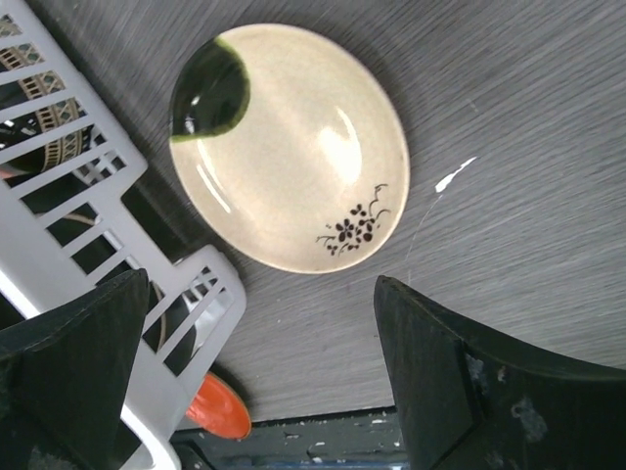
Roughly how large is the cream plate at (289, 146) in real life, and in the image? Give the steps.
Actual size ~ 14.9 cm
Edges: (216, 38), (363, 259)
Apparent size = sqrt((363 - 216)**2 + (259 - 38)**2) = 265 px
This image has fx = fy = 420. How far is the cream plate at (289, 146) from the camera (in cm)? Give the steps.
Depth = focal length * actual size / apparent size = 420 * 14.9 / 265 = 23.6 cm
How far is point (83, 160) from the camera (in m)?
0.261
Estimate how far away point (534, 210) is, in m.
0.208
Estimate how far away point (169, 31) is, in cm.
25.0
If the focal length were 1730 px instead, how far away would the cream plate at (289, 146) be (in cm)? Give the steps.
Depth = focal length * actual size / apparent size = 1730 * 14.9 / 265 = 97.3 cm
